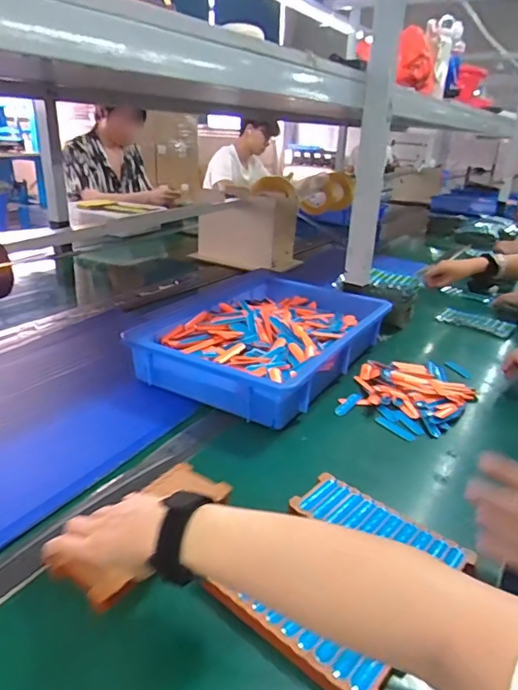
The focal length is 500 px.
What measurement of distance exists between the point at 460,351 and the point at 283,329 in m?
0.586

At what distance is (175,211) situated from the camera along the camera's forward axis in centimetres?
190.0

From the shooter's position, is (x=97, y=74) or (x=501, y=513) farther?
(x=97, y=74)

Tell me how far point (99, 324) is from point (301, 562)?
2.589 feet

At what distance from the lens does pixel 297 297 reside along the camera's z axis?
105.5 centimetres

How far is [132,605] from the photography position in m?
0.419

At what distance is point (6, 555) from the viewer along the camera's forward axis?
18.11 inches

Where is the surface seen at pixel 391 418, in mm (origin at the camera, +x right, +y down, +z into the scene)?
(194, 108, 738)

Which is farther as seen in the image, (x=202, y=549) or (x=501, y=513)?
(x=501, y=513)

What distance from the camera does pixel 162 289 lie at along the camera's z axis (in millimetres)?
1221

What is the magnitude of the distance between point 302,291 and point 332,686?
801 mm

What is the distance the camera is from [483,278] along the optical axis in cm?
144.3

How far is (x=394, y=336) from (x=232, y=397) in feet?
1.717

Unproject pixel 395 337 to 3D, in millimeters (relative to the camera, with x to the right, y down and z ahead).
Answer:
(296, -17, 1088)

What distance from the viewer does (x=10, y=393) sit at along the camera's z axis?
0.752 m

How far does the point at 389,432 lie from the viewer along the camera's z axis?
70.1 cm

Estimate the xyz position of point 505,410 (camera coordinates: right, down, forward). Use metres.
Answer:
(0.401, 0.106, 0.820)

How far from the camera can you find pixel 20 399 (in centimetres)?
74.2

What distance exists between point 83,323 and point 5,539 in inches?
22.10

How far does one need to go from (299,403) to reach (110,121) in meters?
1.983

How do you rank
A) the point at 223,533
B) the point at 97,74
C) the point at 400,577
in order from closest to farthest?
1. the point at 400,577
2. the point at 223,533
3. the point at 97,74

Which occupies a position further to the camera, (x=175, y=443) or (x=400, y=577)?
(x=175, y=443)

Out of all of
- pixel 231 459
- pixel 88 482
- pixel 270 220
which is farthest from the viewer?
pixel 270 220
